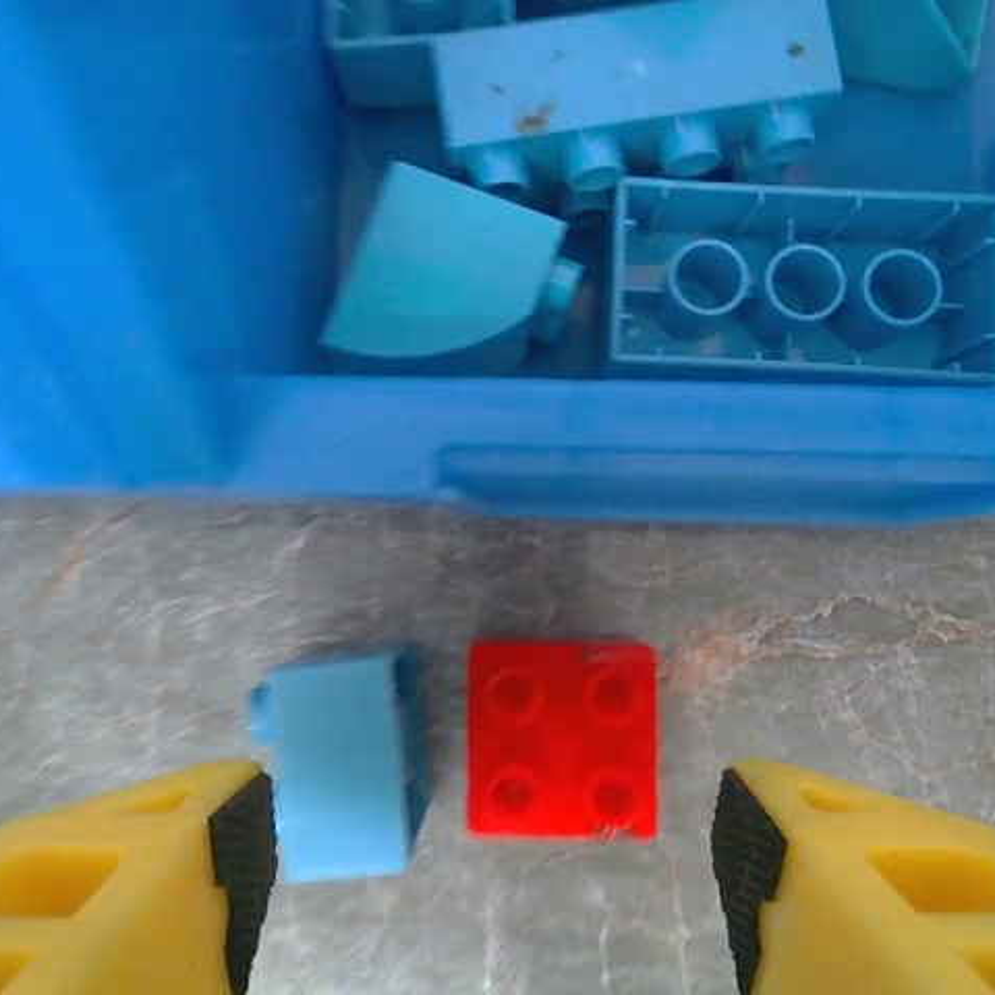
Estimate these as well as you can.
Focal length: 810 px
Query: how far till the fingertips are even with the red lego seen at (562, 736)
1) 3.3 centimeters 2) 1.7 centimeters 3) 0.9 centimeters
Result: 1) 3.3 centimeters
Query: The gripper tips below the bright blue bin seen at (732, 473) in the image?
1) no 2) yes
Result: 2) yes
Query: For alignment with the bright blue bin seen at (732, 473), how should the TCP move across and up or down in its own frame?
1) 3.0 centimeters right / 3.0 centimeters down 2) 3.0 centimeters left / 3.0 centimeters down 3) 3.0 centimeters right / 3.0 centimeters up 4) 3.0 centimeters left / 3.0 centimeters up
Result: 3) 3.0 centimeters right / 3.0 centimeters up
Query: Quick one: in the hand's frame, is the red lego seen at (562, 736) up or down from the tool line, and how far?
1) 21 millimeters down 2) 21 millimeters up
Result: 1) 21 millimeters down
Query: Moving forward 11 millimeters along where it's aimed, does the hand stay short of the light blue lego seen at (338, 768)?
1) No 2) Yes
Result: 2) Yes
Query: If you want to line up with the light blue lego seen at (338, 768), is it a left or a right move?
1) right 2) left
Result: 2) left
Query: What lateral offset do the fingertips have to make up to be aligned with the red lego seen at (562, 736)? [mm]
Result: 11 millimeters right
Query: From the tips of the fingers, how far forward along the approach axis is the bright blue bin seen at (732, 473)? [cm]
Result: 2.3 centimeters
